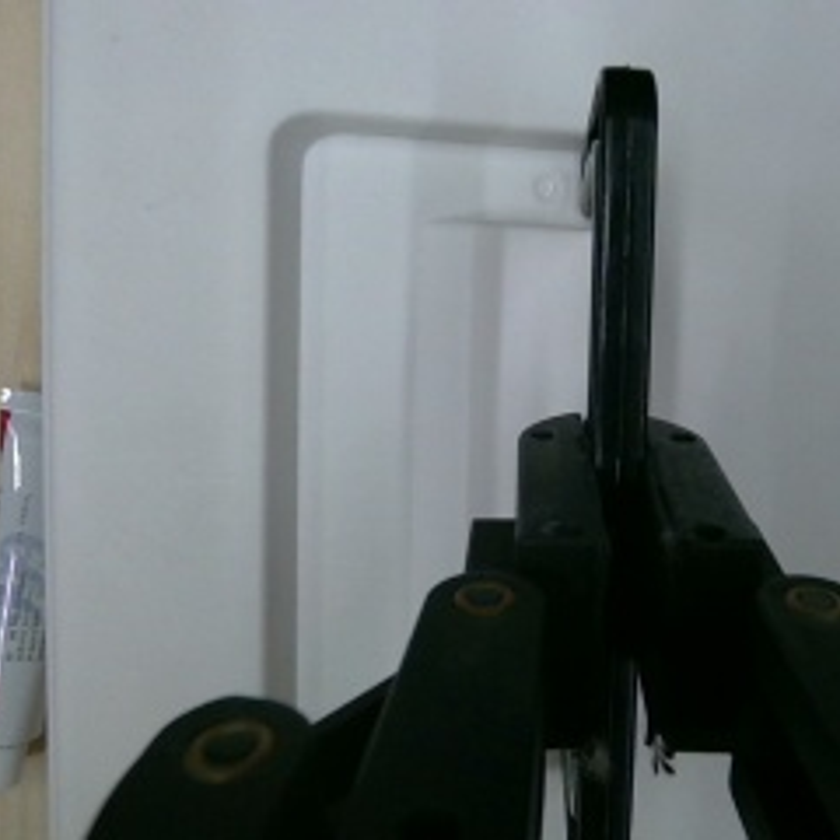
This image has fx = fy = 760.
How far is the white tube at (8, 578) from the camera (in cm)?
26.0
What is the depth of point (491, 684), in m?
0.061
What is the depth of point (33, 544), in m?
0.255
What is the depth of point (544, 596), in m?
0.078
